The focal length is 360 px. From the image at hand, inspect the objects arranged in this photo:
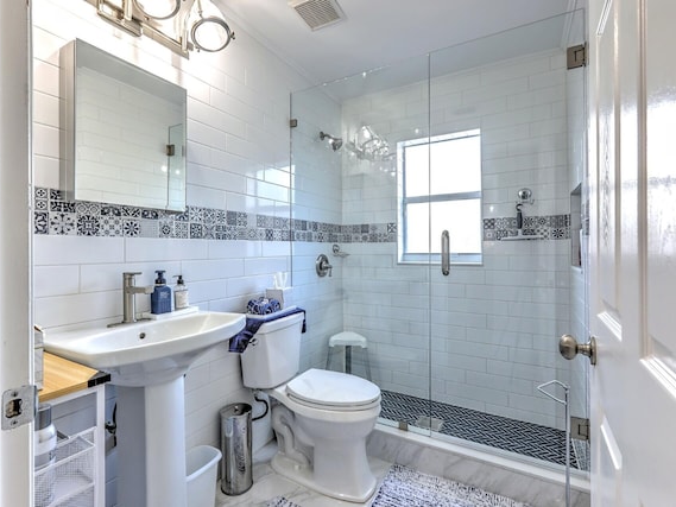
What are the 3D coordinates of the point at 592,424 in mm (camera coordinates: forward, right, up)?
(888, 616, -415)

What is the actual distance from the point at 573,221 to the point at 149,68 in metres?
2.31

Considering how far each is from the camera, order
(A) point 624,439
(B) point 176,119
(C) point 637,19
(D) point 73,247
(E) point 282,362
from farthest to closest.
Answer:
(E) point 282,362 > (B) point 176,119 > (D) point 73,247 > (A) point 624,439 > (C) point 637,19

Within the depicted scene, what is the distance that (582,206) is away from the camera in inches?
69.1

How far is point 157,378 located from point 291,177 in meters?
1.55

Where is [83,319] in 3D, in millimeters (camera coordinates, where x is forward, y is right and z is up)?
(1210, -892, -233)

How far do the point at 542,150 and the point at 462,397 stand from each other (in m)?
1.68

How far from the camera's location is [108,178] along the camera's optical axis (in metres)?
1.29

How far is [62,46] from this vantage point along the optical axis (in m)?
1.16

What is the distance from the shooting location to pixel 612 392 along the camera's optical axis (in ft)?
2.14

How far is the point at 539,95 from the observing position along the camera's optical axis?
2.25 m

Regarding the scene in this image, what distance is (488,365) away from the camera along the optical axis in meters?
2.42

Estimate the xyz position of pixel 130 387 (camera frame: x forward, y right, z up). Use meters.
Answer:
(1.18, -0.71, -0.46)

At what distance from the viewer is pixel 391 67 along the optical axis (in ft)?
7.91

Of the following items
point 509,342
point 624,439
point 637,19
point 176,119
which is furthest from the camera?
point 509,342

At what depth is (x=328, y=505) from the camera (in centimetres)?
163

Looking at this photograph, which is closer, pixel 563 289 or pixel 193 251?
pixel 193 251

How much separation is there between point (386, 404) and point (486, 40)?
235cm

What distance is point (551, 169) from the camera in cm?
222

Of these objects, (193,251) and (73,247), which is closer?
(73,247)

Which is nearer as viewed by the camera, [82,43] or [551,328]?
[82,43]

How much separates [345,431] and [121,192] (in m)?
1.38

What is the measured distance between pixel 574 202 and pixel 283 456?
218cm
